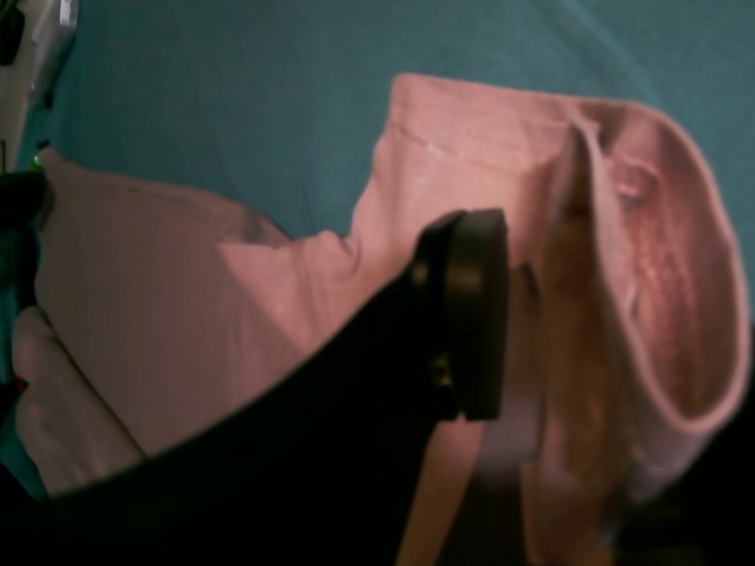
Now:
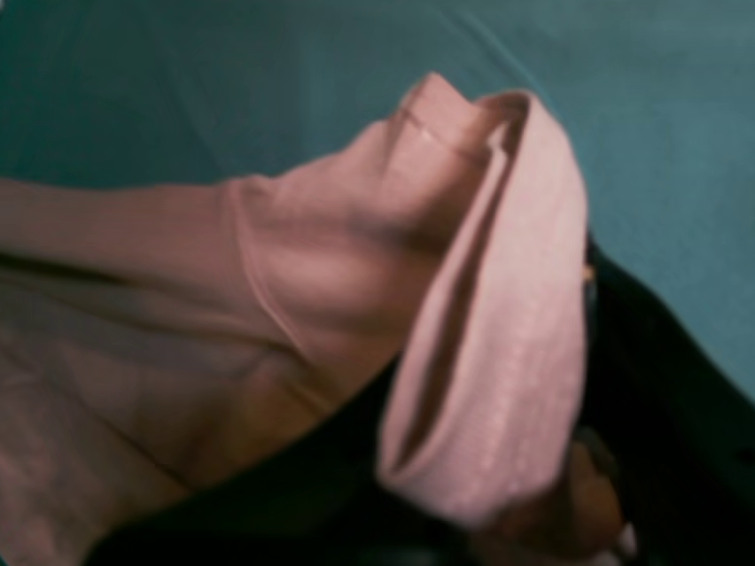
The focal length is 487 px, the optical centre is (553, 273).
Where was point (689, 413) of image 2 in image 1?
on the gripper
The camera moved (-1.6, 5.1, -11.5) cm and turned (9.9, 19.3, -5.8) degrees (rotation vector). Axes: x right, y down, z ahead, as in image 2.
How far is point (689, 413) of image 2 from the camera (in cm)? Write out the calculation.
Same point in image 1: it moves with the camera, so can't triangulate
Estimated depth ~ 6.4 cm
